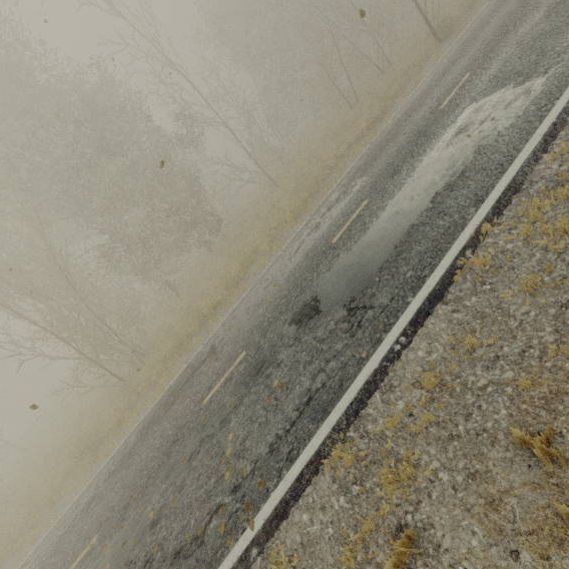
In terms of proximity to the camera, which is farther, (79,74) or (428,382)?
(79,74)

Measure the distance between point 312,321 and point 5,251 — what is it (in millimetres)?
16041

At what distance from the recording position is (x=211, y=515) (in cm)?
471

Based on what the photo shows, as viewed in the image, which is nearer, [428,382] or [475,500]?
[475,500]

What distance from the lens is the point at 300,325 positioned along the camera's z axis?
6.56 m

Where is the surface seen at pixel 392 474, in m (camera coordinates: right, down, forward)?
(1.16, 2.04, 3.35)

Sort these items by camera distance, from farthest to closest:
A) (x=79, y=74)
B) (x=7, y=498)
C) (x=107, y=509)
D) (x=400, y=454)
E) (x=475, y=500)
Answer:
(x=79, y=74)
(x=7, y=498)
(x=107, y=509)
(x=400, y=454)
(x=475, y=500)

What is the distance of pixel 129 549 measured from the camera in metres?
5.59

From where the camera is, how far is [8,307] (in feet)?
40.8

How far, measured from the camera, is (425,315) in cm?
451

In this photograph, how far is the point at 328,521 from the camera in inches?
140

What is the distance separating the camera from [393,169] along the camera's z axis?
28.0ft

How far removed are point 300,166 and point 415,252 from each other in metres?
15.7

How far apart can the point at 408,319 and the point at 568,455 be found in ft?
7.64

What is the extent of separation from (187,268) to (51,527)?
61.0ft

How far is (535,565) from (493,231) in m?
3.93

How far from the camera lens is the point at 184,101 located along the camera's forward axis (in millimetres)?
19432

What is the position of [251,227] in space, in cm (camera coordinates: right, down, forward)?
(-185, -322, 1853)

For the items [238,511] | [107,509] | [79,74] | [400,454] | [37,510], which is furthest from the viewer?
[79,74]

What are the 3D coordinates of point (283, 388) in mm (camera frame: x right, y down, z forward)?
(-5, 1816, 5537)

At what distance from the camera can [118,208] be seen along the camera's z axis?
1719cm

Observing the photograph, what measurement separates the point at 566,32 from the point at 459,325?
7351mm

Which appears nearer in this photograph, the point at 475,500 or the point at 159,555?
the point at 475,500
